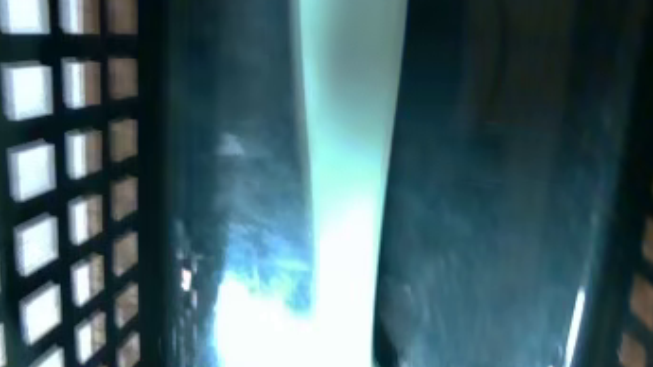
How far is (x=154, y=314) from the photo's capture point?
14.4 cm

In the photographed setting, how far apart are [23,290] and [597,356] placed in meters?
0.119

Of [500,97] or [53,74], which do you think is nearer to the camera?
[53,74]

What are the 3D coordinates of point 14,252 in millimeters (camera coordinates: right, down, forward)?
(-47, 10, 91)

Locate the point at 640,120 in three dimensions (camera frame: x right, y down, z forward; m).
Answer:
(0.064, -0.013, 0.126)

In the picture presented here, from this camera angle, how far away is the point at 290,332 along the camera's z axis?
14.7 cm

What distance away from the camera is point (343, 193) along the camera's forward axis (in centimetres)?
13.5

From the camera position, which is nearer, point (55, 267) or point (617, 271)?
point (55, 267)

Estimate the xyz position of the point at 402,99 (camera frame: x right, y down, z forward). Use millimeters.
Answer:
(16, -18, 134)

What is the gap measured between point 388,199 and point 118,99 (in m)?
0.062

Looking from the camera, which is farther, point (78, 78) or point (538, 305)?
point (538, 305)

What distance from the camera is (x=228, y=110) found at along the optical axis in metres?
0.136

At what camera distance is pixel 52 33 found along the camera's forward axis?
0.316 feet

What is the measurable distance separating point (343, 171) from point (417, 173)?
17 millimetres

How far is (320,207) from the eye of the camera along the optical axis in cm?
13.6

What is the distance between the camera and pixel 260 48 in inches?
5.21

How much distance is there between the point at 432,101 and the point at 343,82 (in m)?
0.020

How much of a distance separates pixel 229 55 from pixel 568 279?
0.090 meters

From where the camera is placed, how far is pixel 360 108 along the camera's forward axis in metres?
0.130

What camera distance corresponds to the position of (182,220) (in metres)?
0.143

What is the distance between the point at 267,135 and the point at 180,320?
51mm
